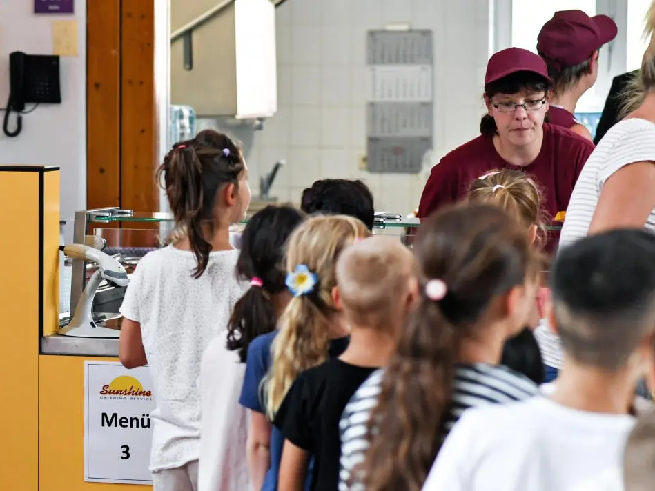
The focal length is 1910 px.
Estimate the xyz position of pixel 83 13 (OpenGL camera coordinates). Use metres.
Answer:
(-1.08, 1.03, -8.48)

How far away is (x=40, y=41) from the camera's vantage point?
8.49m

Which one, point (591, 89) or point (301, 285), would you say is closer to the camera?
point (301, 285)

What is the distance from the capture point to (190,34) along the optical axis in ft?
30.7

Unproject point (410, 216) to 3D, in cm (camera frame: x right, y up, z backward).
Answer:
(22, 8, -518)

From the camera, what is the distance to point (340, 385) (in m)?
2.87

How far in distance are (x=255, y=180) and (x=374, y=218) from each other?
4890mm

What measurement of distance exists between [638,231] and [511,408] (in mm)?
257

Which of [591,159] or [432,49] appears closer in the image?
[591,159]

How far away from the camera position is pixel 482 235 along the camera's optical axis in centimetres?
242

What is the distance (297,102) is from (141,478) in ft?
14.3

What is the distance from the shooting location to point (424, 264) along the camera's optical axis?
248cm

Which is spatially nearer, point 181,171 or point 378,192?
point 181,171

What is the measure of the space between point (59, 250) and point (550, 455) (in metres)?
3.69

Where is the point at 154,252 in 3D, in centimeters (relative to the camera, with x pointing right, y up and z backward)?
(-38, -1, -426)

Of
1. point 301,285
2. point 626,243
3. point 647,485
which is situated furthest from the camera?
point 301,285

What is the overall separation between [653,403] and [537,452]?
891 mm

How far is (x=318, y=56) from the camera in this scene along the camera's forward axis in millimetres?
9511

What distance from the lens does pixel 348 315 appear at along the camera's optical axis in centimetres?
294

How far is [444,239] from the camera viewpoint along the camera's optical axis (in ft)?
8.01

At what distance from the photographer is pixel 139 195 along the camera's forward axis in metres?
8.63

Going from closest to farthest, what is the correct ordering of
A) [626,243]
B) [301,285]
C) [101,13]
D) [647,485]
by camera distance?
[647,485]
[626,243]
[301,285]
[101,13]

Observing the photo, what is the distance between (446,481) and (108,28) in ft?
21.5
